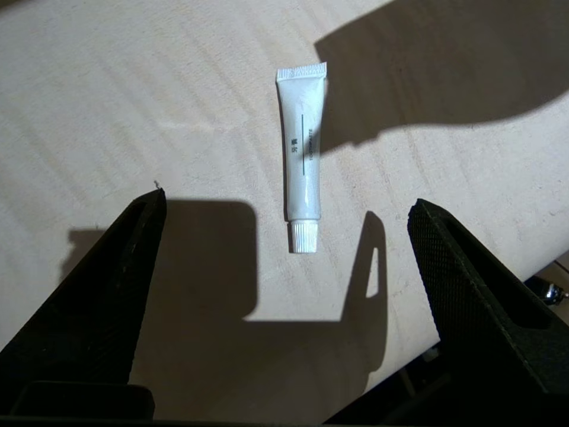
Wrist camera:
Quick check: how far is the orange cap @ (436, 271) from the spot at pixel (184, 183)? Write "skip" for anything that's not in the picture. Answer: skip
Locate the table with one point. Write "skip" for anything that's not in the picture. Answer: (26, 118)
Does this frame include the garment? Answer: No.
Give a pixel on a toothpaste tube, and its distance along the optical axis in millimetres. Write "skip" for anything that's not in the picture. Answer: (302, 159), 147 mm
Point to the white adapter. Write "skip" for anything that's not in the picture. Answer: skip
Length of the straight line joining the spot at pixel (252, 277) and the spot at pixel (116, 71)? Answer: 89 mm.
